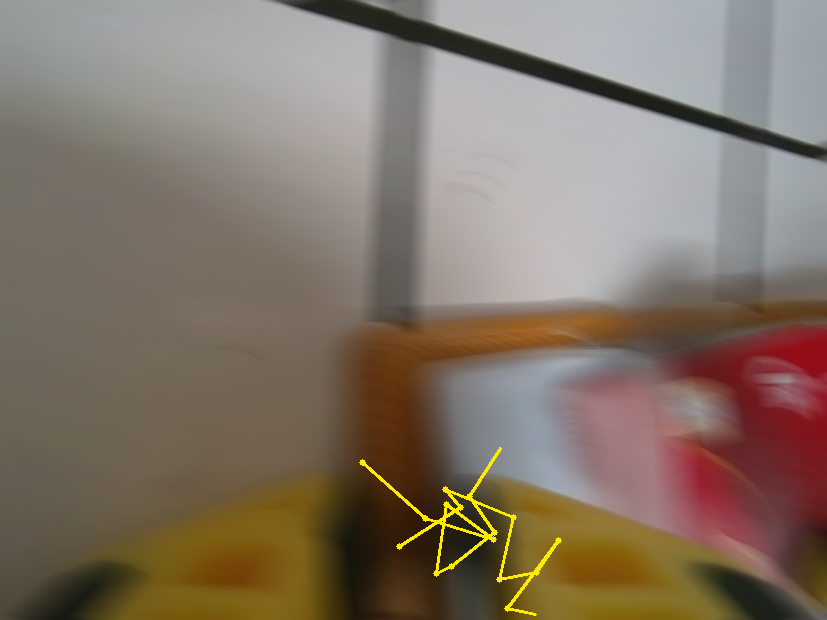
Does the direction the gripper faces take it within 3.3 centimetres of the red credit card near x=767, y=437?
no
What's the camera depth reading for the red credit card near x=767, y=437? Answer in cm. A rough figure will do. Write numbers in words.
twelve centimetres
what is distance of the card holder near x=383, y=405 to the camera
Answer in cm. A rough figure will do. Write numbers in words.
nine centimetres
